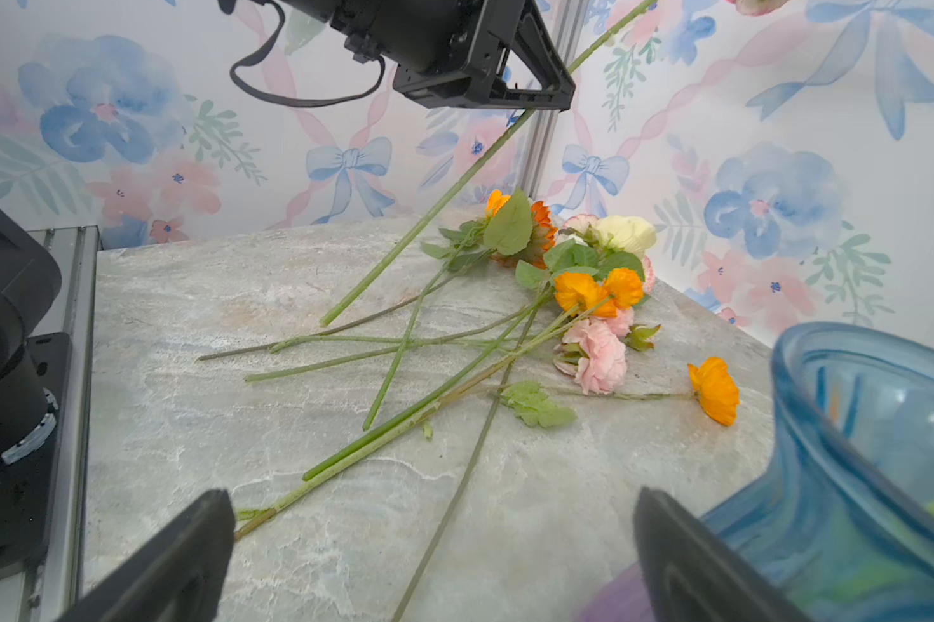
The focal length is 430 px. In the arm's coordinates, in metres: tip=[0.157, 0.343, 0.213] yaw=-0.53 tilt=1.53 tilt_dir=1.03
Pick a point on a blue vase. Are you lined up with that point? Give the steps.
Blue vase: at (896, 424)
Spot straight below the gripper: below the image
Offset right in the image ≈ 0.166 m
Offset up in the image ≈ 0.046 m
Image right, in the arm's axes = (cos(yaw), sin(yaw)) = (cos(-0.53), sin(-0.53)) = (0.863, -0.506)
Image up, in the arm's axes = (-sin(yaw), cos(yaw)) = (0.506, 0.863)
Move = offset right × image right + offset up × image up = 0.166 × (0.863, -0.506) + 0.046 × (0.506, 0.863) = (0.167, -0.044) m
New position = tip + move = (0.157, 0.343) + (0.167, -0.044) = (0.324, 0.299) m
Distance to move = √(0.167² + (-0.044)²) = 0.173 m
Lined up (within 0.02 m)? 0.173 ≥ 0.02, so no
